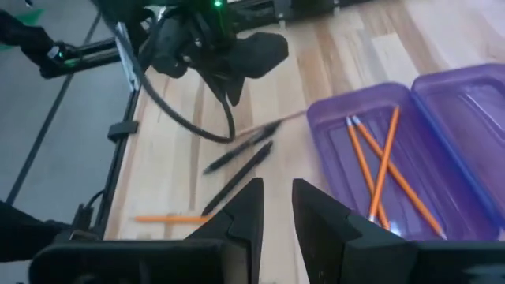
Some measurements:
Prompt: Which way is the orange pencil near (361, 160) from the fingertips, left or right, and how far?
Response: Right: 5.2 inches.

Prompt: Robot, is the black pen near (260, 156) under 5 inches from your finger tips? (yes/no)
Response: No.

Prompt: how far in front of the tool tip is the orange pencil near (361, 160), along the approach
Response: 8.3 inches.

